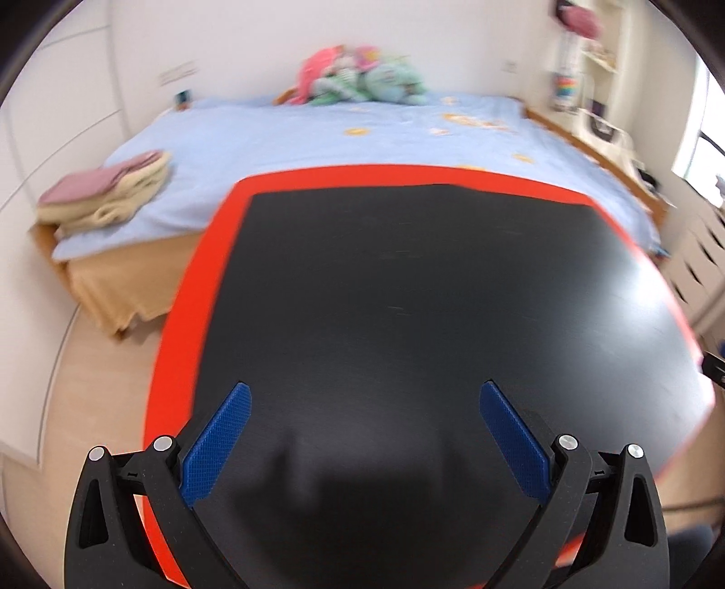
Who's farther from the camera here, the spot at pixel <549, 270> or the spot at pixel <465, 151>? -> The spot at pixel <465, 151>
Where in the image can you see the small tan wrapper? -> The camera can't see the small tan wrapper from here.
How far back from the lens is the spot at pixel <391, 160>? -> 56 cm
